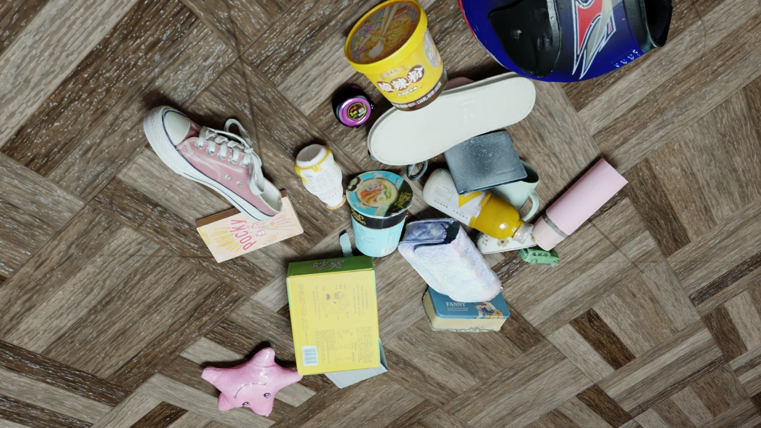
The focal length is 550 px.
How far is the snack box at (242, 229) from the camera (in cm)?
91.4
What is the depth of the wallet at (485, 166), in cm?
90.5
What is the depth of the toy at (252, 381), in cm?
113.2
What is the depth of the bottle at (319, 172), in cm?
86.7
